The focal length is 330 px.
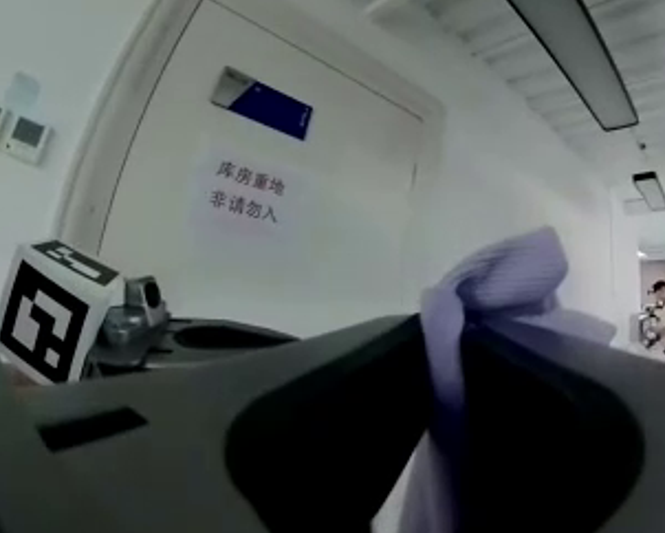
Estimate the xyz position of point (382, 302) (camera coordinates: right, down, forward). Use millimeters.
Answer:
(160, 124, 1146)

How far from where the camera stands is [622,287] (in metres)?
2.883

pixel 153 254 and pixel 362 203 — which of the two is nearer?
pixel 153 254

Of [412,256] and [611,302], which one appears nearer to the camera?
[412,256]

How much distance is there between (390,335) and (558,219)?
7.691 ft

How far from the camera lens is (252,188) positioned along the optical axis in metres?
0.900

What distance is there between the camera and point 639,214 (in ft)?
9.927

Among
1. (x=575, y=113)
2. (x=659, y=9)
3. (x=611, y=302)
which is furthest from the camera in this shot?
(x=611, y=302)

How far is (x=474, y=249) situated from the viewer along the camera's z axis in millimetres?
1396

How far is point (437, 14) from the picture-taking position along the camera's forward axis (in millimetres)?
1157

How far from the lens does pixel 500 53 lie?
50.67 inches

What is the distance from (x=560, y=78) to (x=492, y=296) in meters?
1.968

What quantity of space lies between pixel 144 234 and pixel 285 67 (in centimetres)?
58.9

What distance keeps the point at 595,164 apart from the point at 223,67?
9.975 ft

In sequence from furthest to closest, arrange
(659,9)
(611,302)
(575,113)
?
(611,302)
(575,113)
(659,9)

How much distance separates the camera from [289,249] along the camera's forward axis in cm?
97.0

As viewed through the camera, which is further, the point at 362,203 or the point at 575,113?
the point at 575,113

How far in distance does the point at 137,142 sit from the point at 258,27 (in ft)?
1.531

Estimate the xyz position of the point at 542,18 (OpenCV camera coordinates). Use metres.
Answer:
(0.626, -0.755, 0.692)

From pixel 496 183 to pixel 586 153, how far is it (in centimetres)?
149.9

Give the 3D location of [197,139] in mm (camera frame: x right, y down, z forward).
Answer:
(-352, -292, 814)

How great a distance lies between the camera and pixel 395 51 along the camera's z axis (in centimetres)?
109.2

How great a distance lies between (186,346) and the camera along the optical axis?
0.760 feet
